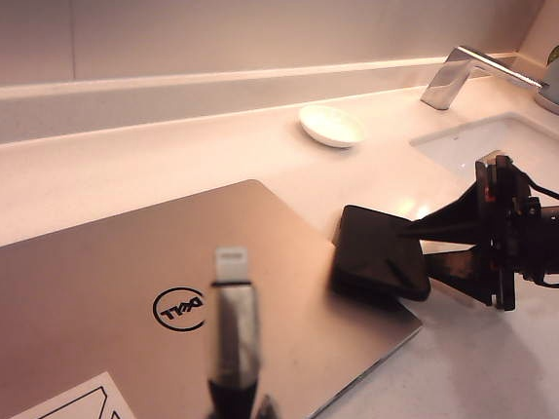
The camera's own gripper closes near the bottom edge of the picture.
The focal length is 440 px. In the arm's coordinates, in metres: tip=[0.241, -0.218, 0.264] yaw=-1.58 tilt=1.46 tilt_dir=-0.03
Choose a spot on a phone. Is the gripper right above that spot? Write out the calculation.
Phone: at (378, 255)
Going straight down, the gripper lands: below the image
Offset right in the image ≈ 0.121 m
Offset up in the image ≈ 0.261 m
Image right, in the arm's axes = (cos(yaw), sin(yaw)) = (cos(-1.58), sin(-1.58)) = (-0.009, -1.000)
Image up, in the arm's axes = (-sin(yaw), cos(yaw)) = (1.000, -0.009)
Move = offset right * image right + offset up * image up = 0.121 * (-0.009, -1.000) + 0.261 * (1.000, -0.009) = (0.260, -0.123) m
Goal = tip + move = (0.241, -0.218) + (0.260, -0.123) = (0.501, -0.341) m
Distance to move = sqrt(0.260^2 + (-0.123)^2) = 0.288 m
Lined up (within 0.02 m)? 0.288 >= 0.02, so no
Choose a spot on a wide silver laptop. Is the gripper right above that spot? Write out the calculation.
Wide silver laptop: at (114, 293)
Going straight down, the gripper lands: below the image
Offset right in the image ≈ -0.086 m
Offset up in the image ≈ 0.173 m
Image right, in the arm's axes = (cos(yaw), sin(yaw)) = (cos(-1.58), sin(-1.58)) = (-0.009, -1.000)
Image up, in the arm's axes = (-sin(yaw), cos(yaw)) = (1.000, -0.009)
Move = offset right * image right + offset up * image up = -0.086 * (-0.009, -1.000) + 0.173 * (1.000, -0.009) = (0.174, 0.084) m
Goal = tip + move = (0.241, -0.218) + (0.174, 0.084) = (0.415, -0.134) m
Distance to move = sqrt(0.174^2 + 0.084^2) = 0.193 m
Lined up (within 0.02 m)? 0.193 >= 0.02, so no
